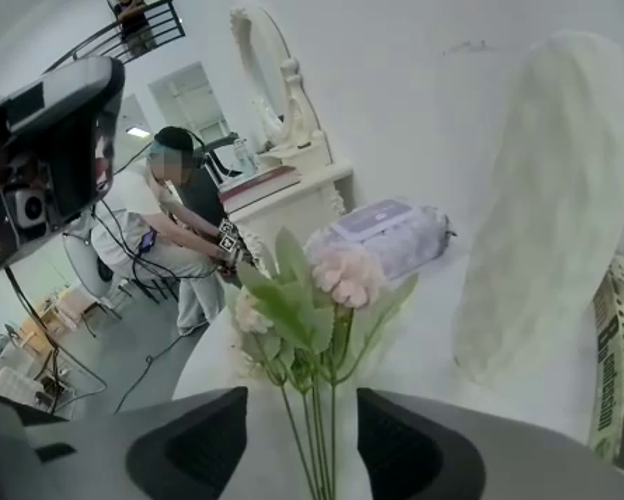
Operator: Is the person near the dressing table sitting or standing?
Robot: Sitting
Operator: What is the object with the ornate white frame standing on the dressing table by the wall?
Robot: It is a mirror.
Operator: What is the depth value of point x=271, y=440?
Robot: 12.3 cm
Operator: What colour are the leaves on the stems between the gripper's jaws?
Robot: Green
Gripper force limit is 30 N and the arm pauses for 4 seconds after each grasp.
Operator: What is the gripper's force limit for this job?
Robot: The gripper's force limit is 30 N.
